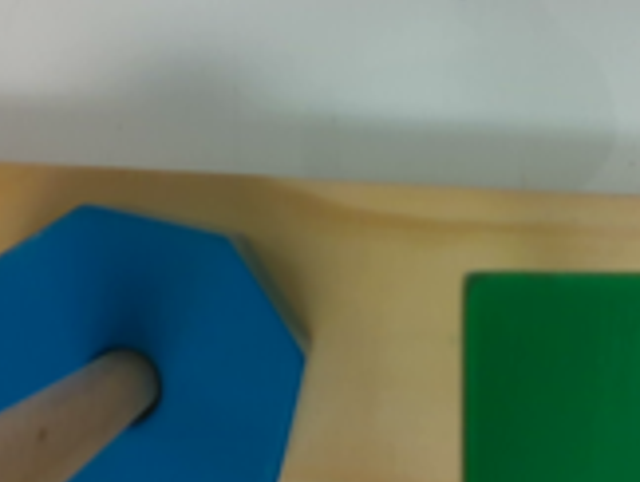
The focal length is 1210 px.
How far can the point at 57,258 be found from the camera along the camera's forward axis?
0.244 m

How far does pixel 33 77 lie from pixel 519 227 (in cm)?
12.0

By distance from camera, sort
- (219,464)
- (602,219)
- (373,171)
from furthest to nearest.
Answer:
(373,171), (602,219), (219,464)

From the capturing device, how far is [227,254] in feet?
0.800

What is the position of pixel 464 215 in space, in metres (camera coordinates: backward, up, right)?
(-0.270, 0.006, 0.032)

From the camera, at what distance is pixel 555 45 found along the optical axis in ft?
0.946

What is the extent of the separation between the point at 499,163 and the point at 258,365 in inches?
3.30

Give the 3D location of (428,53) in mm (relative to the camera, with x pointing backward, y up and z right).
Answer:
(-290, 45, 26)

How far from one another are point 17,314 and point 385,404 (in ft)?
0.265

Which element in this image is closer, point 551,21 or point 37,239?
point 37,239

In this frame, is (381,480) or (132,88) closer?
(381,480)

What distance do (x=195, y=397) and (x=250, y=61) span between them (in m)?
0.089

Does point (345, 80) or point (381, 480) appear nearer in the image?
point (381, 480)

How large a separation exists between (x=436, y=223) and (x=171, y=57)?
0.076 meters

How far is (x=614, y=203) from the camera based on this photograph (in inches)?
10.64

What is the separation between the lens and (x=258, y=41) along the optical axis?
29.2cm

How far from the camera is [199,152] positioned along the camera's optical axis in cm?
29.3

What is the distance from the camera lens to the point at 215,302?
244 mm

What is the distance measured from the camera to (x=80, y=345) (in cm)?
24.4

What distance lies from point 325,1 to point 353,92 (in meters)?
0.022

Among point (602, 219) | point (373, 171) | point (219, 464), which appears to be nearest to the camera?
point (219, 464)

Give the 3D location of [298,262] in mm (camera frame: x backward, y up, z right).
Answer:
(-271, -5, -5)

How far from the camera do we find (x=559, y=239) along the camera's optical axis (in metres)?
0.269
